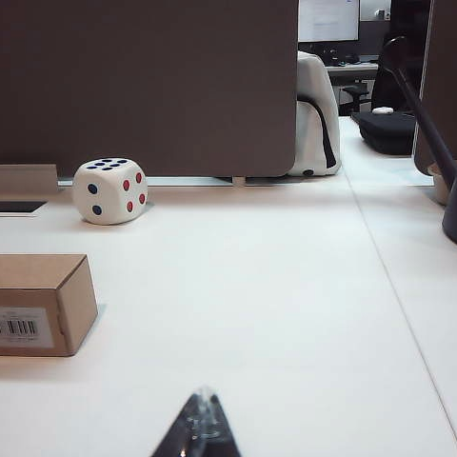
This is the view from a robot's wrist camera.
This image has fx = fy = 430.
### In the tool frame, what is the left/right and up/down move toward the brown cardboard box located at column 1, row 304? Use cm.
19.4 cm left, 15.7 cm down.

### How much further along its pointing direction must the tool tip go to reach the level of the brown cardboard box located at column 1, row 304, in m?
0.204 m.

